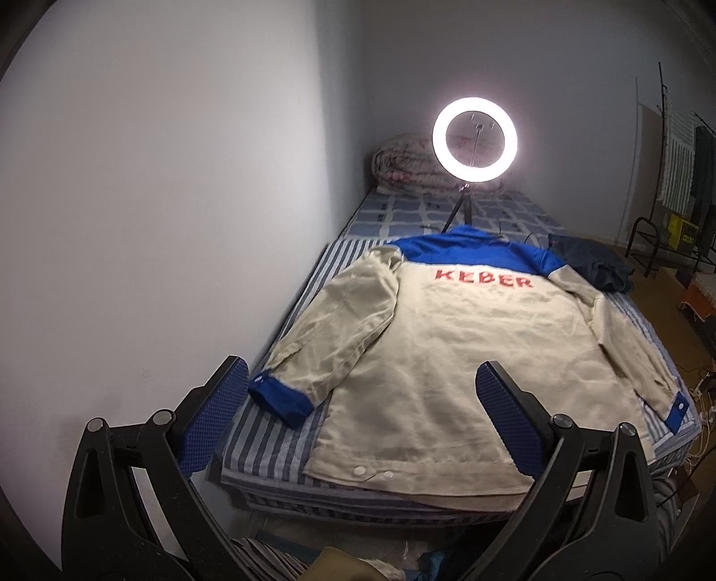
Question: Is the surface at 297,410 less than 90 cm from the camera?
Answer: Yep.

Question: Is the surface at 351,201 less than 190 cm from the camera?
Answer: Yep.

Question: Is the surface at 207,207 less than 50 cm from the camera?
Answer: Yep.

